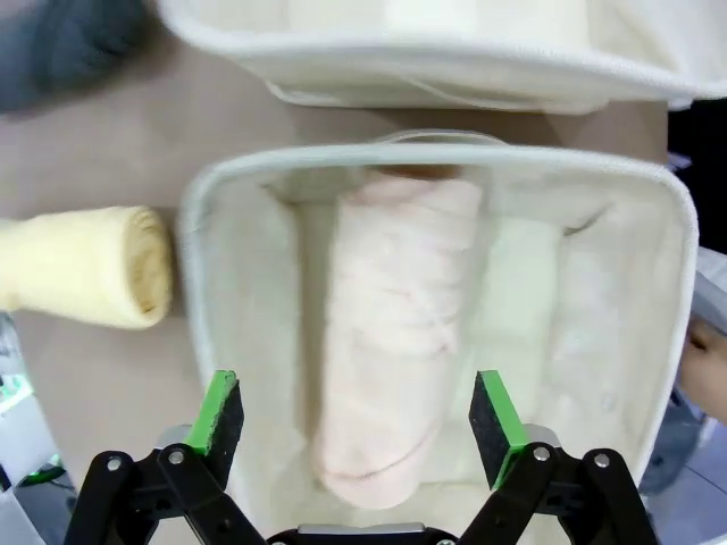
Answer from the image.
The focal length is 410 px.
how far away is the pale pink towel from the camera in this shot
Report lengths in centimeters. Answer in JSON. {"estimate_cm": 20.1}
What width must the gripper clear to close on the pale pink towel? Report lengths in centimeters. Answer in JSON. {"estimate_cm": 7.4}
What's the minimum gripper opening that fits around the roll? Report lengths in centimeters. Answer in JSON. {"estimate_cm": 7.3}
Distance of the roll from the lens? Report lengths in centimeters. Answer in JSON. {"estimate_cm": 22.3}
